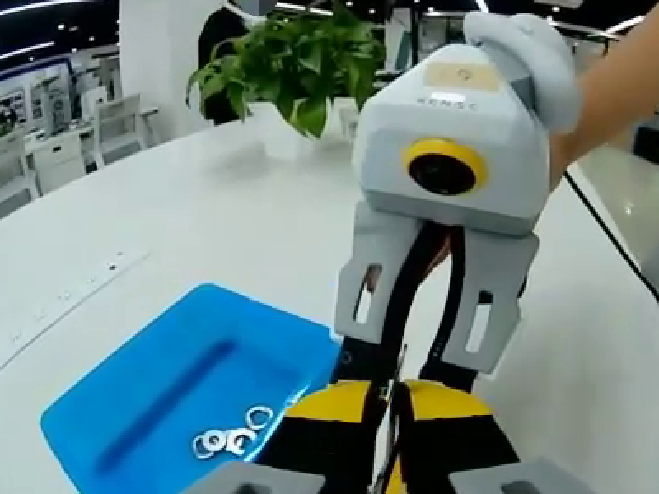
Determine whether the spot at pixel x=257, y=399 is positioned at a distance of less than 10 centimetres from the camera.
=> no
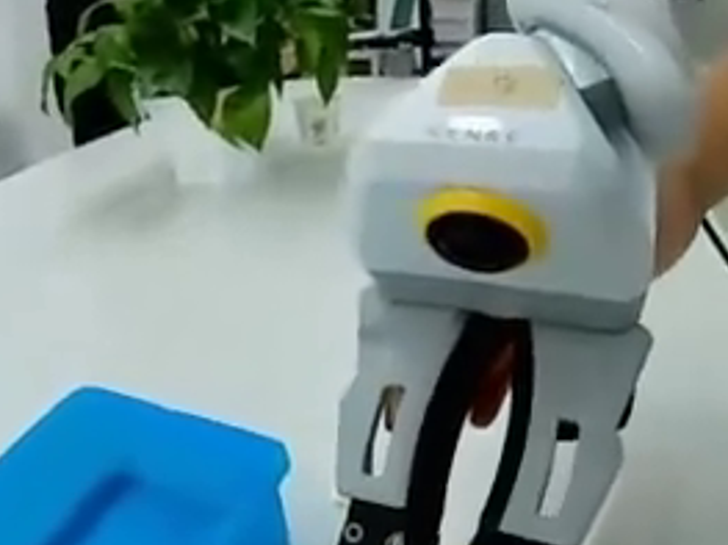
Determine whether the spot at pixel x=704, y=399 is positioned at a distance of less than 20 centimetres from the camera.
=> no
